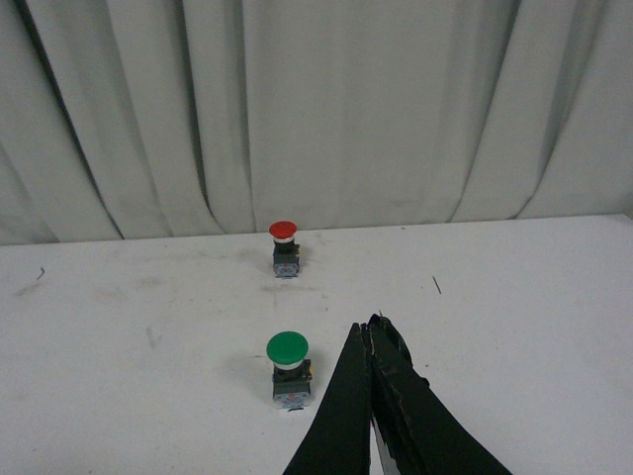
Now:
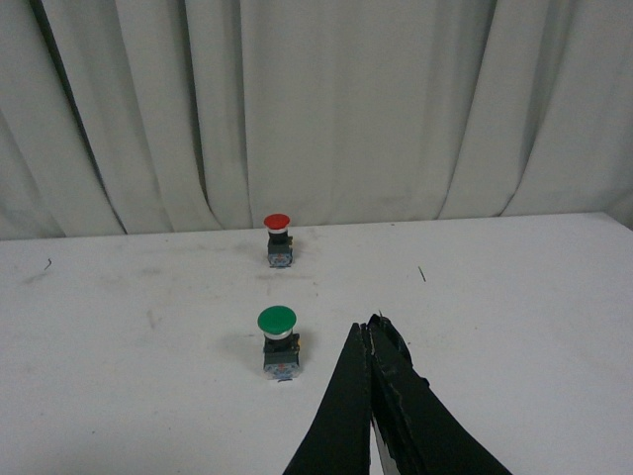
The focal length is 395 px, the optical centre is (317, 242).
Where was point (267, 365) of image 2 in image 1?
[277, 395]
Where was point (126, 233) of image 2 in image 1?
[122, 238]
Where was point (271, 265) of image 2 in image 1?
[277, 275]
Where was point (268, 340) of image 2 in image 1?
[278, 370]
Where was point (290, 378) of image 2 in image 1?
[301, 407]
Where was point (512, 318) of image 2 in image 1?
[534, 335]
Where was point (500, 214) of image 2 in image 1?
[516, 216]
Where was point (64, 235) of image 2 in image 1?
[58, 240]
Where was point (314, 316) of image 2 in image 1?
[324, 333]
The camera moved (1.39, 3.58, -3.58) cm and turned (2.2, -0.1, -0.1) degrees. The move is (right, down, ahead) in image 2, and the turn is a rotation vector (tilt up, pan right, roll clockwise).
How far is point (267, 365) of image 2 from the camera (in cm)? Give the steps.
In image 1: (277, 395)
Lens distortion: small
Without the rotation = (277, 395) rotated by (-2.2, 0.1, 0.1) degrees = (277, 413)
Disparity in y = 413 − 365 = 48 px
Pixels from centre = 413 − 242 = 171 px
Depth = (focal length × move down − pixels from centre × move ahead) / disparity = (395 × 3.58 − 171 × (-3.58)) / 48 = (1414.1 − (-612.18)) / 48 = 2026.28 / 48 = 42.2 cm
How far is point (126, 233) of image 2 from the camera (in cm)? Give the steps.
In image 1: (122, 238)
Lens distortion: small
Without the rotation = (122, 238) rotated by (-2.2, 0.1, 0.1) degrees = (123, 253)
Disparity in y = 253 − 233 = 20 px
Pixels from centre = 253 − 242 = 11 px
Depth = (focal length × move down − pixels from centre × move ahead) / disparity = (395 × 3.58 − 11 × (-3.58)) / 20 = (1414.1 − (-39.38)) / 20 = 1453.48 / 20 = 72.7 cm
